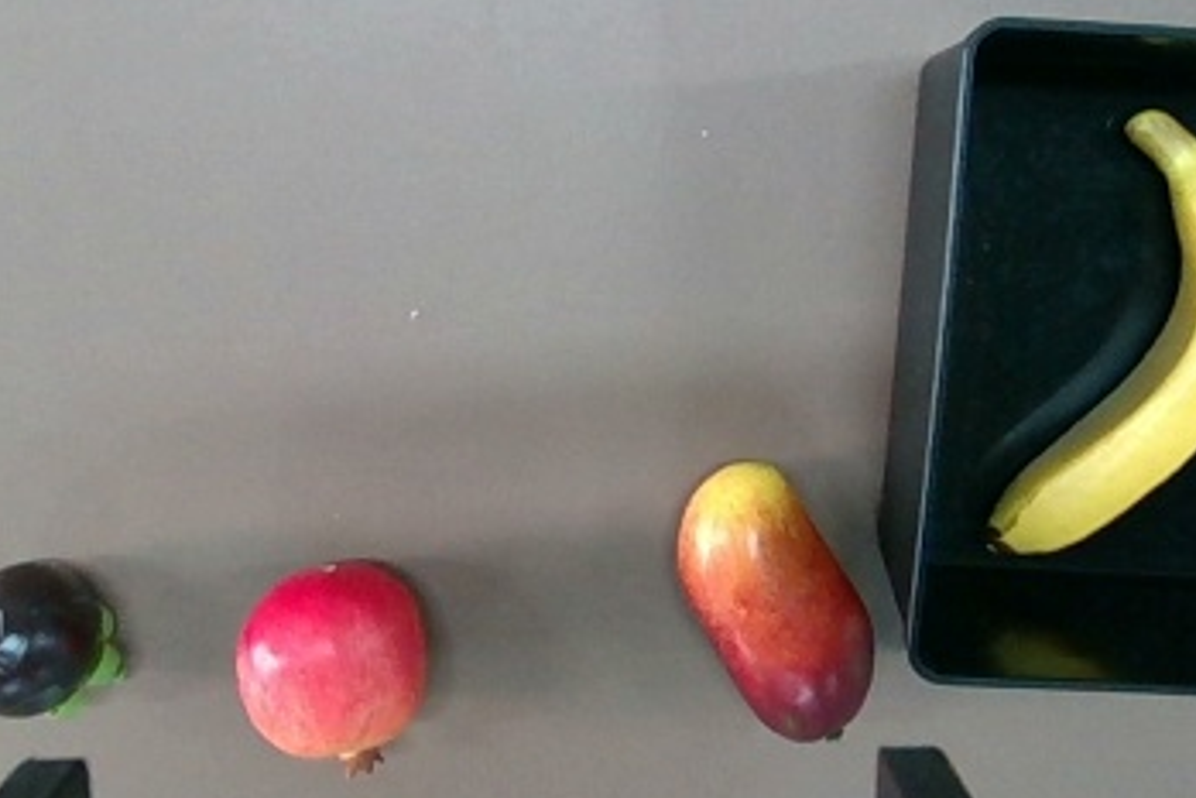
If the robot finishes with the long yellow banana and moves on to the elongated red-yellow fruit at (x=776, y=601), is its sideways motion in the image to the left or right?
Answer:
left
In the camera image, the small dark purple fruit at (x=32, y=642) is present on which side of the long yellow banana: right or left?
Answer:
left
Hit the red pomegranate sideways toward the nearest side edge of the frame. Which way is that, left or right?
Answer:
left
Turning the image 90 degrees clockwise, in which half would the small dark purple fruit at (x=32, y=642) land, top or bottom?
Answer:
top
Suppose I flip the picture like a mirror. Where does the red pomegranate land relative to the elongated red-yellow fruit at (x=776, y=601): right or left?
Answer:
right
